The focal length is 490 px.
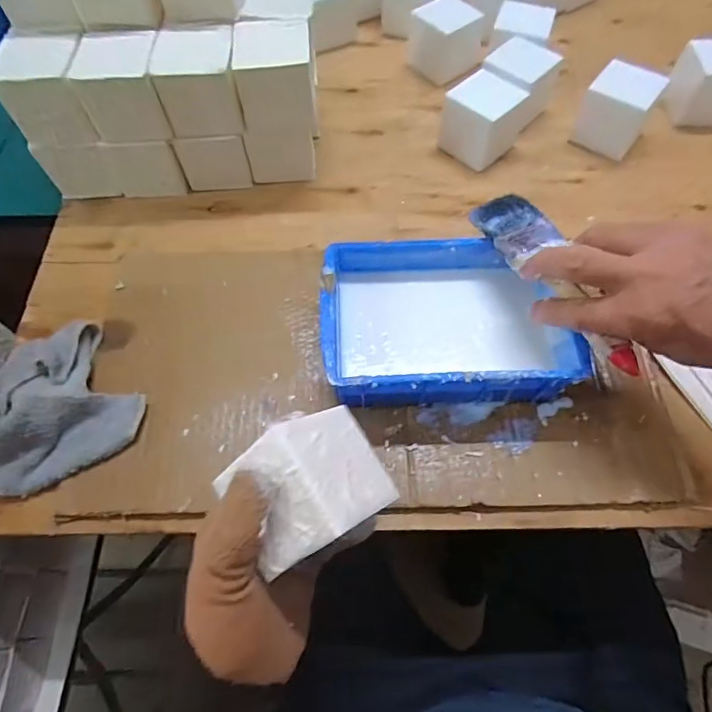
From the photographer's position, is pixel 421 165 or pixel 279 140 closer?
pixel 279 140

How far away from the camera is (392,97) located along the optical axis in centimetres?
60.7

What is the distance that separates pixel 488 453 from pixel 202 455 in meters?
0.234

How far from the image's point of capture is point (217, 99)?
45.4 centimetres

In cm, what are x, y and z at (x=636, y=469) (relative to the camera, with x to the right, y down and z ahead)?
(22.2, 9.0, 39.0)

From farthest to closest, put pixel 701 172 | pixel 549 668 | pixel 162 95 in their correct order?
1. pixel 701 172
2. pixel 549 668
3. pixel 162 95

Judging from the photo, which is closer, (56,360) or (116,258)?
(56,360)

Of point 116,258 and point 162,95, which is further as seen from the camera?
point 116,258

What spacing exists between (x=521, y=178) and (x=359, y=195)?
182mm

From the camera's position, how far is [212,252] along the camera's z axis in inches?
19.77

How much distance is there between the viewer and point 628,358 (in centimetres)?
34.0

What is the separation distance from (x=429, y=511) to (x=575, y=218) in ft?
1.132

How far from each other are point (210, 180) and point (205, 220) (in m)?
0.047

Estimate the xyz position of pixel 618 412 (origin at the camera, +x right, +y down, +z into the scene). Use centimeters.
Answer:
(21.8, 4.7, 40.9)

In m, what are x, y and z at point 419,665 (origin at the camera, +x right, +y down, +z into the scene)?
(0.066, 0.319, 0.507)

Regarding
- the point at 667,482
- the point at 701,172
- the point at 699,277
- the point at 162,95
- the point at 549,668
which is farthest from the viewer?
the point at 701,172

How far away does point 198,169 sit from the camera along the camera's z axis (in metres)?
0.525

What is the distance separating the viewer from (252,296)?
0.475 metres

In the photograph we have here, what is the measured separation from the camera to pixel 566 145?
0.577 meters

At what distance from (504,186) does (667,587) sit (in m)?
1.022

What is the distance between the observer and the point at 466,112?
0.515 m

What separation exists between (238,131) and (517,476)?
0.416m

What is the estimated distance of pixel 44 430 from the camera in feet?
1.286
